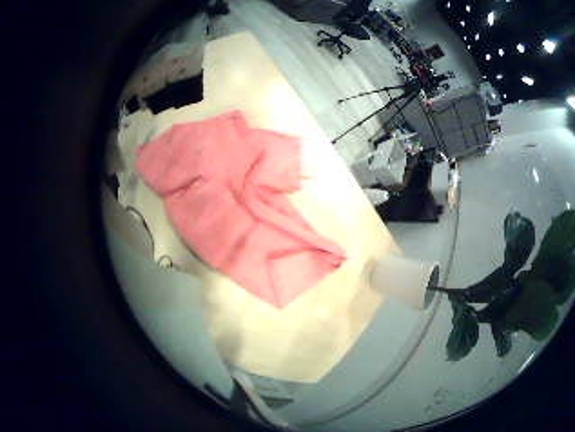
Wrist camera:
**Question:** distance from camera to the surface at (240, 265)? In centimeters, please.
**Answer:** about 30.6 cm

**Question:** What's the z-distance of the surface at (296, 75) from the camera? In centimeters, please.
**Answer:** about 97.1 cm

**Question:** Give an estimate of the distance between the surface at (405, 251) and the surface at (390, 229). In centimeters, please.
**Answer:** about 34.5 cm

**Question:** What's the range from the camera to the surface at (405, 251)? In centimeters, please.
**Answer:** about 86.0 cm

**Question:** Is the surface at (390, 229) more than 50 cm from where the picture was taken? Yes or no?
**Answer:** yes

